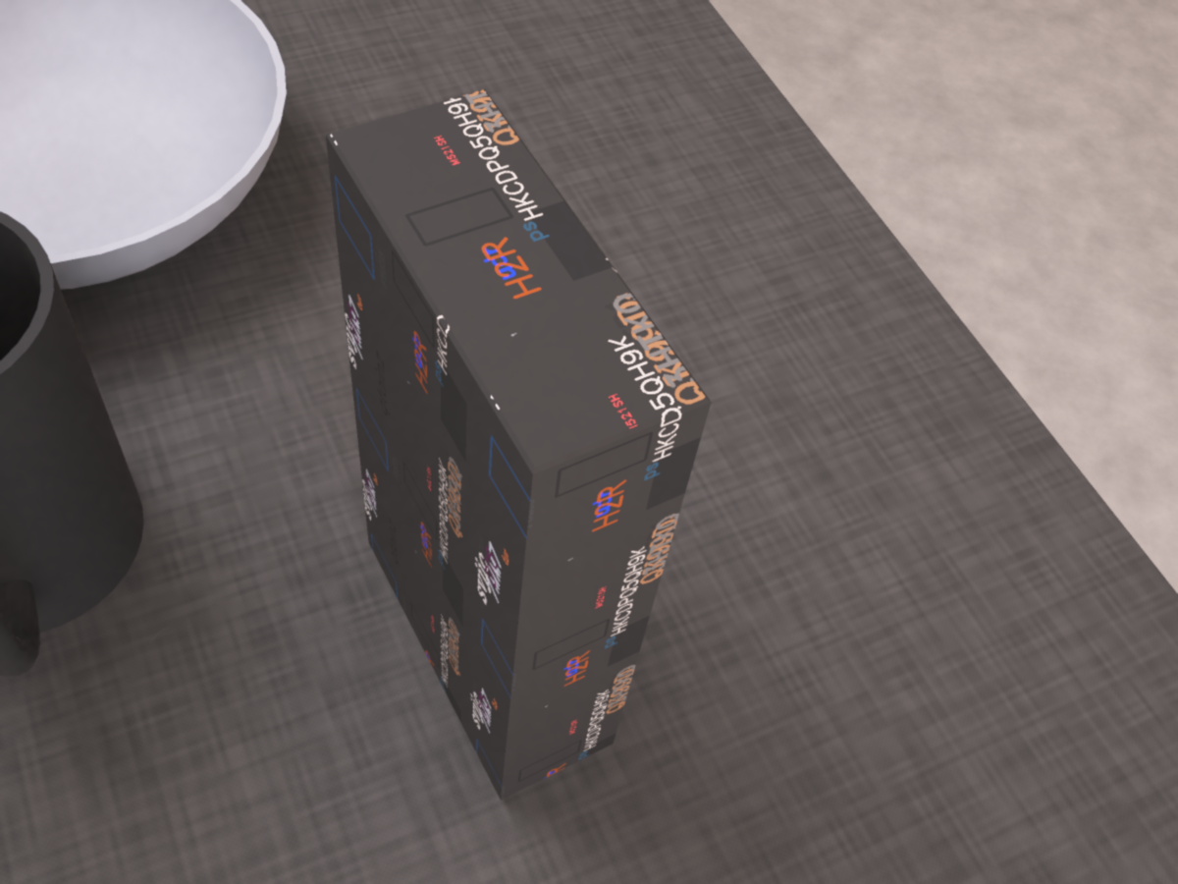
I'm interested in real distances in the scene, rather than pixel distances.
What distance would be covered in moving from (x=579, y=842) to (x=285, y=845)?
0.080 m

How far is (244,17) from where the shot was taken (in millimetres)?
466

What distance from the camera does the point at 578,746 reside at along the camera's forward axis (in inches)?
13.73

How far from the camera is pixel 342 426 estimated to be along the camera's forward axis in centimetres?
41.9

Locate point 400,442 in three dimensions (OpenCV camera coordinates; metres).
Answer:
(-0.045, 0.000, 0.300)

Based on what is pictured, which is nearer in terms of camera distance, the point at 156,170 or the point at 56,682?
the point at 56,682

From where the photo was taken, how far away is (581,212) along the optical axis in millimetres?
487

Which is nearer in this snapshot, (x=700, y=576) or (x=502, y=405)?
(x=502, y=405)

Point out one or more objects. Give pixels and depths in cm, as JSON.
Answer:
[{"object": "box", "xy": [507, 429], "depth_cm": 21.9}]

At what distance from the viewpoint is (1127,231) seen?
5.196 ft

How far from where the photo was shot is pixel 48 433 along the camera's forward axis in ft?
1.028

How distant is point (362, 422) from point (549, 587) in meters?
0.100

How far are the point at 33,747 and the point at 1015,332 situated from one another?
1315 mm

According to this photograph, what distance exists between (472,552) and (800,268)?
250mm

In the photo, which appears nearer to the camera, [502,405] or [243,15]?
[502,405]

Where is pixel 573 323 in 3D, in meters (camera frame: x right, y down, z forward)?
(-0.003, -0.022, 0.233)

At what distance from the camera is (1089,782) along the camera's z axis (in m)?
0.371

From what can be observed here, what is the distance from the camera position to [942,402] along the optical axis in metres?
0.449
